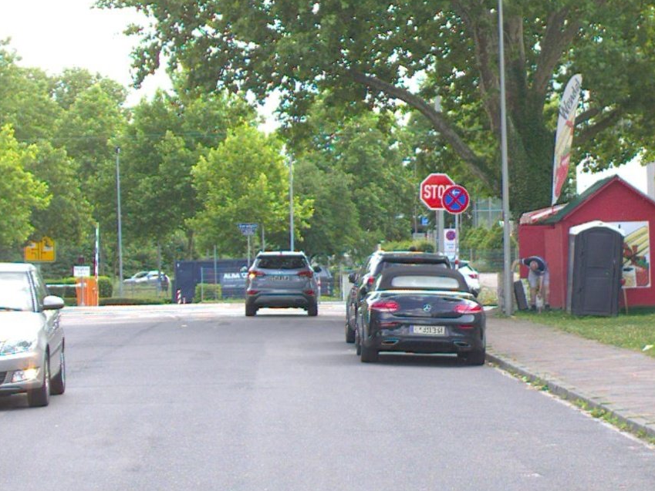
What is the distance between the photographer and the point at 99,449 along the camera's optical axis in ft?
67.9

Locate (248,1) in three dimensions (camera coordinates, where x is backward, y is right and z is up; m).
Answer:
(-65.23, -1.95, 5.97)

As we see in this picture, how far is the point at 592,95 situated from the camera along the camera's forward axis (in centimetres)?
6284

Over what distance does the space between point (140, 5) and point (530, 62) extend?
1026 centimetres

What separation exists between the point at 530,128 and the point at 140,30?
11024 millimetres

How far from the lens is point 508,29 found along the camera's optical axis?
64882mm

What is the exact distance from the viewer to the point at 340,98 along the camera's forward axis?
71555mm

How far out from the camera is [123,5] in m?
68.8

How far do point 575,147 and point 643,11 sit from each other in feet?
26.0

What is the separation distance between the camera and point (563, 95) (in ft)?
219

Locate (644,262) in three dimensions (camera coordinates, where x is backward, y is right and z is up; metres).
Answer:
(-60.01, 7.21, -0.38)

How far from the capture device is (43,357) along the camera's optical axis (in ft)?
89.1

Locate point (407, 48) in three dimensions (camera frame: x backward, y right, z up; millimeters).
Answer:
(-74350, 2257, 5478)

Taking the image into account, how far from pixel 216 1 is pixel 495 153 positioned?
8.19m

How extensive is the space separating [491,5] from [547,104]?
4168mm

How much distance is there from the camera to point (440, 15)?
74.4 m

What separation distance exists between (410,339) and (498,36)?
27.9m

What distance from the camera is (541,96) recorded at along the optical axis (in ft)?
220
